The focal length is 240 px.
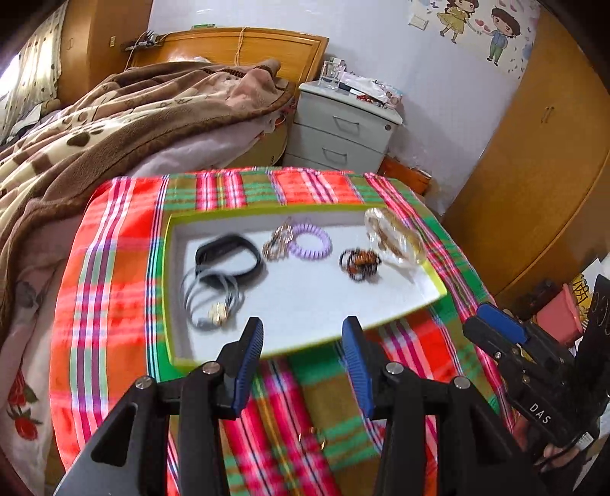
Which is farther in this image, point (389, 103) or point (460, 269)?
point (389, 103)

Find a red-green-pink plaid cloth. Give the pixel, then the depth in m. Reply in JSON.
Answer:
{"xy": [114, 275], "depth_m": 0.178}

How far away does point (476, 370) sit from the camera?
8.24 inches

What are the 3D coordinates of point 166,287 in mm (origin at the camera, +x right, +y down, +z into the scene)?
(-108, 20, 164)

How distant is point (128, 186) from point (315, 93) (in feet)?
2.388

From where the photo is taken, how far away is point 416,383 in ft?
0.216

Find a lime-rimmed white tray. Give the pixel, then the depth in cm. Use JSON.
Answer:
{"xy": [305, 305], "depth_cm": 21.5}

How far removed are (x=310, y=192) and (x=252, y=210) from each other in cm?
11.6

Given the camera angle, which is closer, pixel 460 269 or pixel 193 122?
pixel 460 269

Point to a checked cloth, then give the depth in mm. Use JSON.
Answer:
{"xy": [114, 236], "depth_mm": 198}

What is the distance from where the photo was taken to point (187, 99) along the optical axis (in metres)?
0.644

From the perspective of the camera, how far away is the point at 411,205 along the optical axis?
0.396 metres

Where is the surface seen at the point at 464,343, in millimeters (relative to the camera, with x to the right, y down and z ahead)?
(204, 102, 229)

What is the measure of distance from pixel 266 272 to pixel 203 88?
93.5cm

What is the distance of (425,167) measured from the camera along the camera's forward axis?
115.4cm

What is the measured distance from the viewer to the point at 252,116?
1.748 ft

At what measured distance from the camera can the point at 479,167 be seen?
98.4 centimetres

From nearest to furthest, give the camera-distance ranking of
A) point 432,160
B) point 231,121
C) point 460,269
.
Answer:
point 460,269 → point 231,121 → point 432,160

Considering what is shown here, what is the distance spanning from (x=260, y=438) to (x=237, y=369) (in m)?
0.106

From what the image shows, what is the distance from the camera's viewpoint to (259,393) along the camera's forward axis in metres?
0.157
